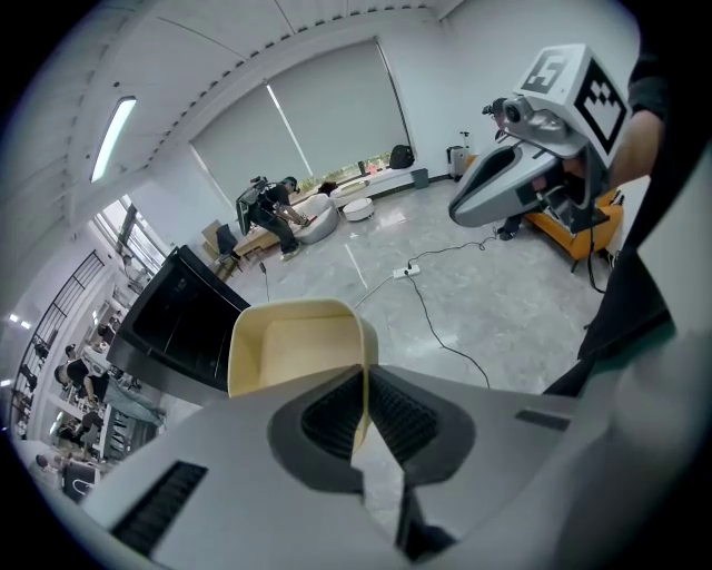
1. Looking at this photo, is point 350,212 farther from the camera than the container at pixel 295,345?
Yes.
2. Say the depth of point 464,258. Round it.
1.3 metres.
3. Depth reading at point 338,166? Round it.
2.5 metres.
